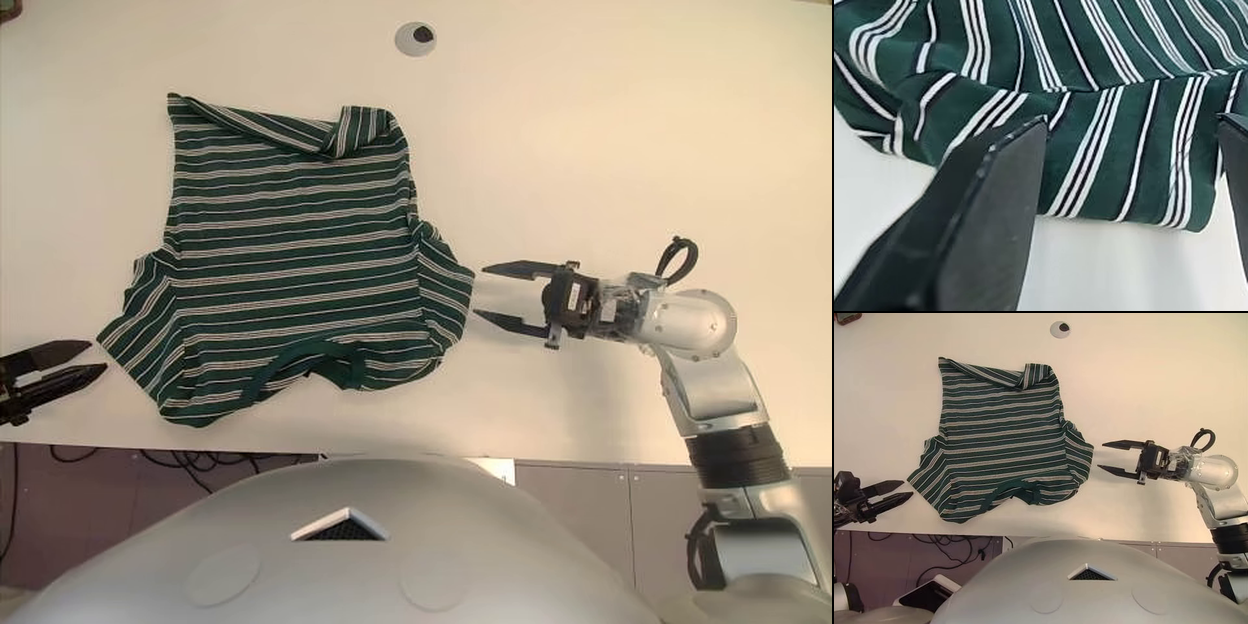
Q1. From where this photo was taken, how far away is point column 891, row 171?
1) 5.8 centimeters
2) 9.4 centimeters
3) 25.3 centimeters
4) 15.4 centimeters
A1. 4

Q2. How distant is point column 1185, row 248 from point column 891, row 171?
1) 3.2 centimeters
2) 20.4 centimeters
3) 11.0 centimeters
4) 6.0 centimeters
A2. 3

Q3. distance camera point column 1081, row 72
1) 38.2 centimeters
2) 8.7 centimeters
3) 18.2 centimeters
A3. 3

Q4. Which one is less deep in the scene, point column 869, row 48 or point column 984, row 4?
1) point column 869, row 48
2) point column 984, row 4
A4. 1

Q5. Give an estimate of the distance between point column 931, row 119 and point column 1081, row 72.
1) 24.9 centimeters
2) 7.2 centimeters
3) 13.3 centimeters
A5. 2

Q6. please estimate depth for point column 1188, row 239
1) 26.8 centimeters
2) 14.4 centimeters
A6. 2

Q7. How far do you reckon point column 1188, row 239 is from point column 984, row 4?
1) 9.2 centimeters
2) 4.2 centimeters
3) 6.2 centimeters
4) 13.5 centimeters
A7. 4

